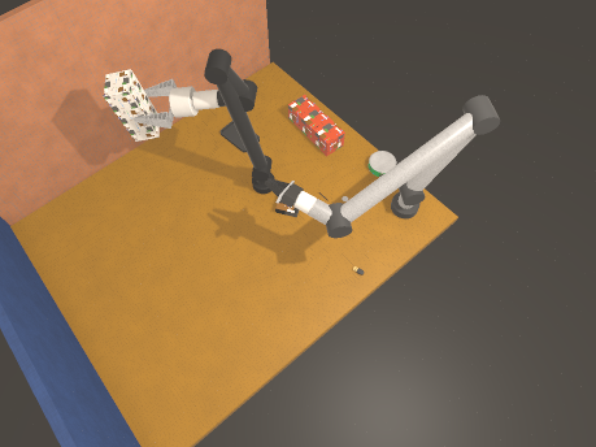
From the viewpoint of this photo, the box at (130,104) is 1.2m away.
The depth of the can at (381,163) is 1.5m.
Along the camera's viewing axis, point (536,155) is 2.5m out.
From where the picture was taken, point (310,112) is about 1.6m away.
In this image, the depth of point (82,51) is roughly 1.3m.
